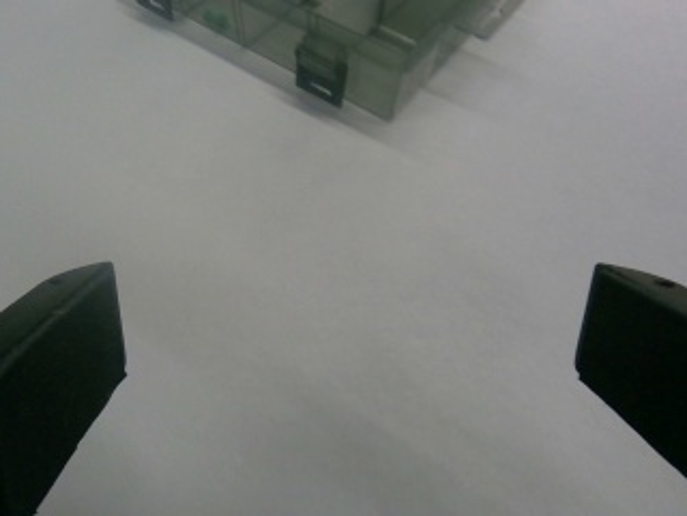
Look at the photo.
If you measured straight from pixel <357, 480> to pixel <535, 119> with a ruler, what would you get? Tell me briefly.
Answer: 19.3 cm
Taking depth into account, what's the distance between pixel <318, 50> and pixel <269, 190>? Tell me briefly.
Answer: They're about 6.8 cm apart.
How far off is pixel <67, 177> from whoever took this picture? Tell me briefly.
Answer: Roughly 20.6 cm from the viewpoint.
Give the depth of pixel <269, 190> relative to the camera. Tell me briefly.
Answer: 21.0 cm.
Pixel <660, 465> and pixel <177, 334>: distance? Tell me briefly.
Answer: Somewhere around 17.7 cm.
Give me the range from the camera to pixel <357, 480>. Tell me briefly.
Answer: I'd say 15.6 cm.
